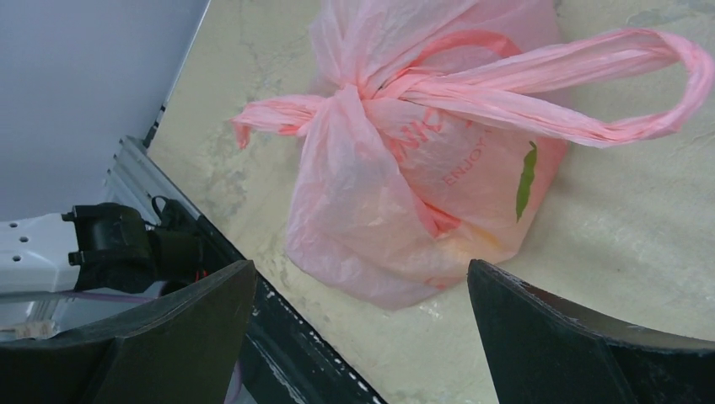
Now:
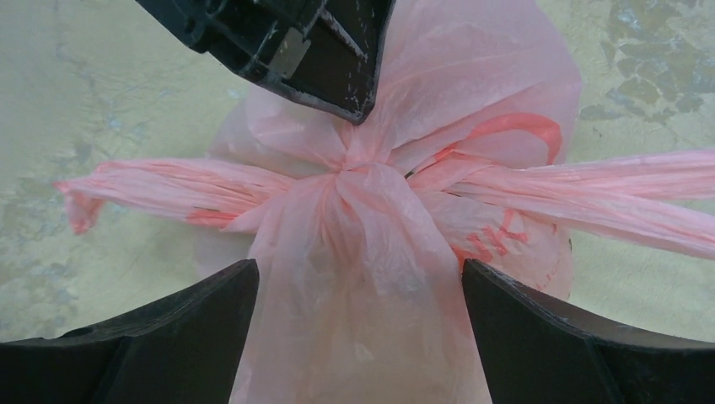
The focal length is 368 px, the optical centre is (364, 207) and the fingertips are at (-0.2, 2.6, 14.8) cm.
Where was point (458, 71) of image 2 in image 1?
[407, 6]
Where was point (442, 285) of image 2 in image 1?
[371, 158]
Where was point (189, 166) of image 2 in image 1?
[282, 100]
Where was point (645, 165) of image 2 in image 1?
[514, 64]
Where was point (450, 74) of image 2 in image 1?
[401, 10]
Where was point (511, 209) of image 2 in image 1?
[431, 107]
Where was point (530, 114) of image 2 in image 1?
[472, 31]
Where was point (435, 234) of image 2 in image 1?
[368, 129]
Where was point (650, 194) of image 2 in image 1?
[517, 88]
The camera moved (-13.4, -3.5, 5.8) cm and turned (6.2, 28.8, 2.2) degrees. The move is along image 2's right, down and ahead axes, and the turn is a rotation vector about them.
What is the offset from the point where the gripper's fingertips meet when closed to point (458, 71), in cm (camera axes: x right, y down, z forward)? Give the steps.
Match in image 1: (407, 6)
Lens distortion: small
Without the rotation = (407, 6) rotated by (-6.2, -28.8, -2.2) degrees = (209, 45)
Parallax in x = 209 - 458 = -249 px
Pixels from centre = 209 - 364 = -155 px
Depth = (focal length * move right - pixels from centre * move ahead) / parallax = (368 * (-13.4) - (-155) * 5.8) / (-249) = (-4931.2 - (-899)) / (-249) = -4032.2 / (-249) = 16.2 cm
Right of the camera = (x - centre x) * depth / focal length = (458 - 364) * 16.2 / 368 = 4.1 cm
Down from the camera = (y - centre y) * depth / focal length = (71 - 207) * 16.2 / 368 = -6.0 cm
Offset = (right, down, depth) - fingertips = (4.1, -6.0, 16.2) - (-0.2, 2.6, 14.8) = (4.3, -8.6, 1.4) cm
Between the fingers? no
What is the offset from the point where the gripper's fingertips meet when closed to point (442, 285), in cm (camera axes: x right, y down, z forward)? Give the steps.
Match in image 1: (371, 158)
Lens distortion: small
Without the rotation = (371, 158) rotated by (-6.2, -28.8, -2.2) degrees = (170, 199)
Parallax in x = 170 - 442 = -272 px
Pixels from centre = 170 - 364 = -194 px
Depth = (focal length * move right - pixels from centre * move ahead) / parallax = (368 * (-13.4) - (-194) * 5.8) / (-272) = (-4931.2 - (-1125.2)) / (-272) = -3806 / (-272) = 14.0 cm
Right of the camera = (x - centre x) * depth / focal length = (442 - 364) * 14.0 / 368 = 3.0 cm
Down from the camera = (y - centre y) * depth / focal length = (285 - 207) * 14.0 / 368 = 3.0 cm
Offset = (right, down, depth) - fingertips = (3.0, 3.0, 14.0) - (-0.2, 2.6, 14.8) = (3.2, 0.4, -0.8) cm
Between the fingers? maybe
